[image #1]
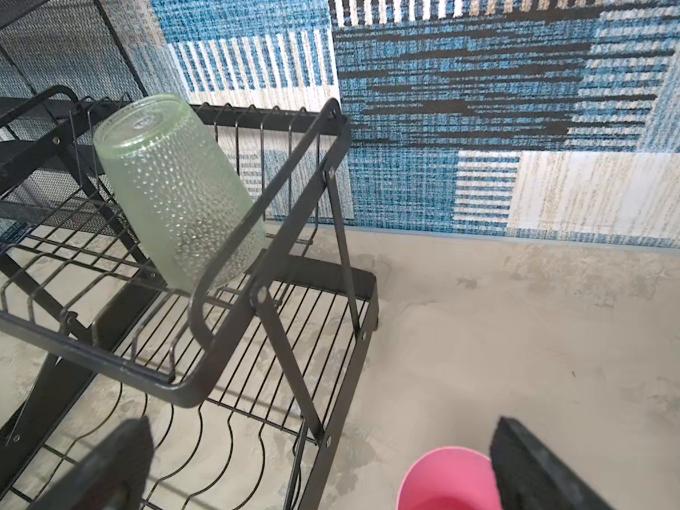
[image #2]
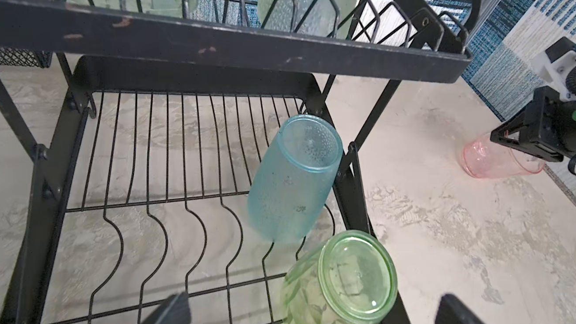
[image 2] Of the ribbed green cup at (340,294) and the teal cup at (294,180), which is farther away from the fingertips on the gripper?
the teal cup
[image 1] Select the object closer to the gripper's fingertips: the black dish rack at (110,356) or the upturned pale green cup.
the black dish rack
